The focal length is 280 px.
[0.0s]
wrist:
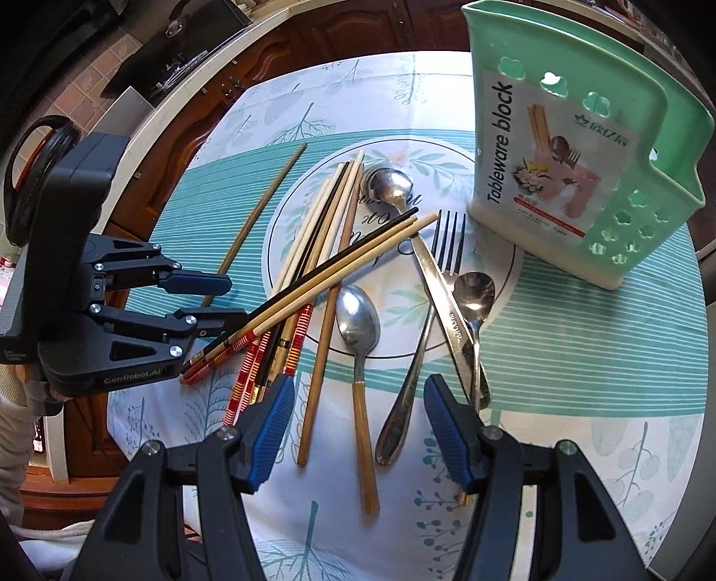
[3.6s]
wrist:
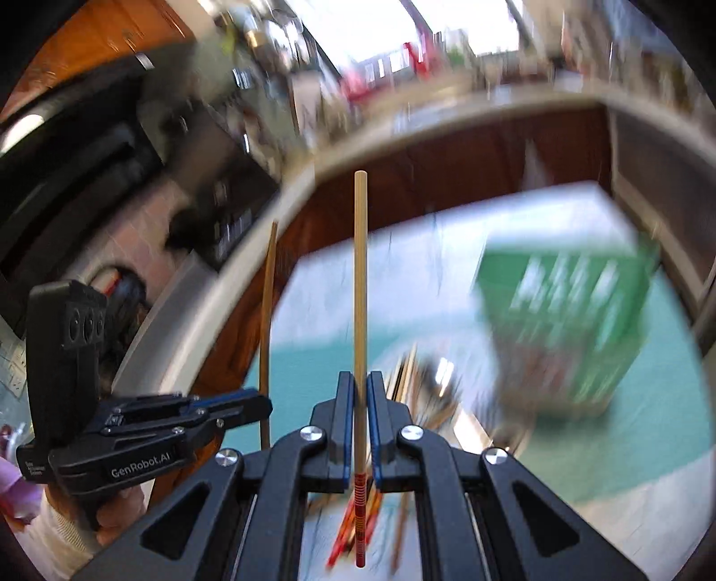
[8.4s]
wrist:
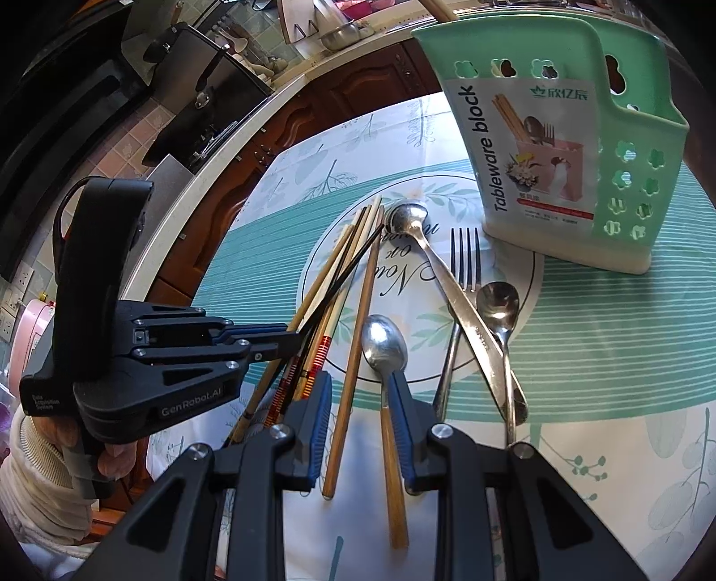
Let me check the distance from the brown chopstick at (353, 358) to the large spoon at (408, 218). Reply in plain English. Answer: Roughly 4.6 in.
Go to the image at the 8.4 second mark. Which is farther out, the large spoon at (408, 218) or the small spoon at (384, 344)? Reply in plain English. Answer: The large spoon, it's more distant.
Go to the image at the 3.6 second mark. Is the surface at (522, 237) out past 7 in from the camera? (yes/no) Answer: Yes.
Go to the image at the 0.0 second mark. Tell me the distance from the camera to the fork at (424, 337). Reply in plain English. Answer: Estimated at 6.1 in.
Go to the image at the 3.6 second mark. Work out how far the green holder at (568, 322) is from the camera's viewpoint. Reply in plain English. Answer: 4.7 in from the camera.
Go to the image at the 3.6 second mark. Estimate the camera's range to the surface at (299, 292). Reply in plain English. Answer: About 21.3 in from the camera.
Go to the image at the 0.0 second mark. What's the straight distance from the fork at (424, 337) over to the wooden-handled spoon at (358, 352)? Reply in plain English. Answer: I get 1.6 in.
